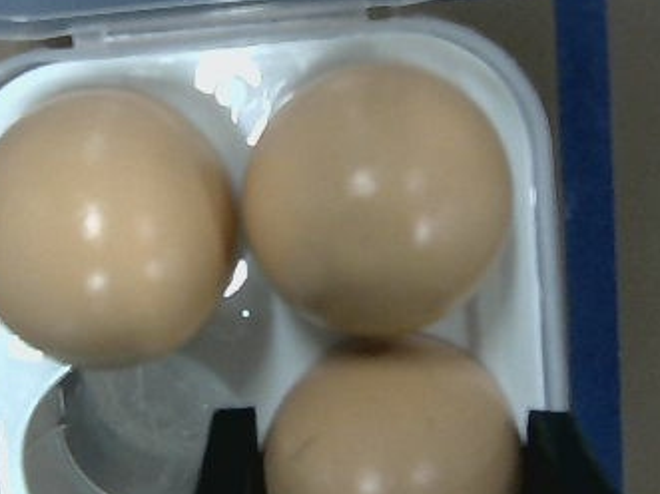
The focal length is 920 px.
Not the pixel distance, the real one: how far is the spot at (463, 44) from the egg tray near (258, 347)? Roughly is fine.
7 cm
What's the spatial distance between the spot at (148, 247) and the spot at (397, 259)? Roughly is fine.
4 cm
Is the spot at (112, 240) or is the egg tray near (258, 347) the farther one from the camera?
the egg tray near (258, 347)
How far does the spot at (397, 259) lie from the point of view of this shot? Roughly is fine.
13 cm
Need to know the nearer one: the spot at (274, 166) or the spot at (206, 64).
the spot at (274, 166)
